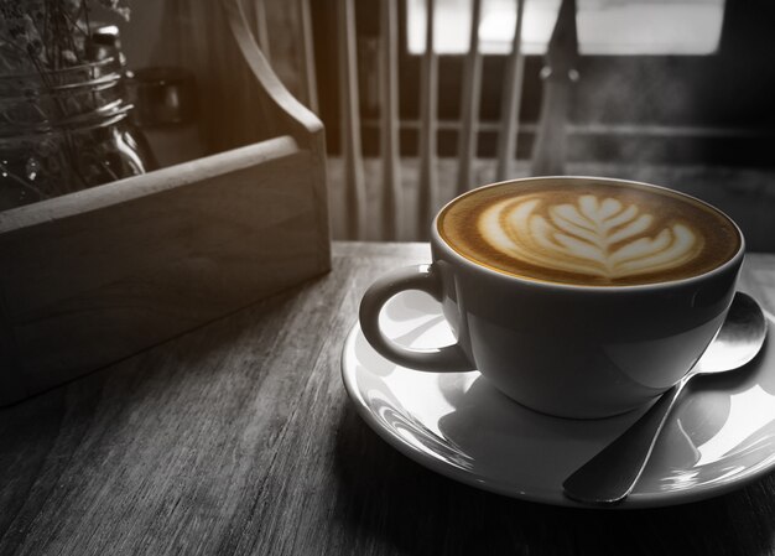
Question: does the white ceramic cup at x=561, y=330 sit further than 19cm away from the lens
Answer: Yes

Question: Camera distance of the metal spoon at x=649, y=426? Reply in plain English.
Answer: The range from the camera to the metal spoon at x=649, y=426 is 33.4cm.

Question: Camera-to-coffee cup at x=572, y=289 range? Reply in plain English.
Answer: The camera is separated from the coffee cup at x=572, y=289 by 31.0cm.

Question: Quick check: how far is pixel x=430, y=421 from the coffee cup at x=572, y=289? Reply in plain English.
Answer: Going straight from pixel x=430, y=421 to the coffee cup at x=572, y=289 covers 6.8cm.

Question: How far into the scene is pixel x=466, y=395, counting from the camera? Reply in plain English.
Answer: Pixel x=466, y=395 lies at roughly 35.7cm from the camera.

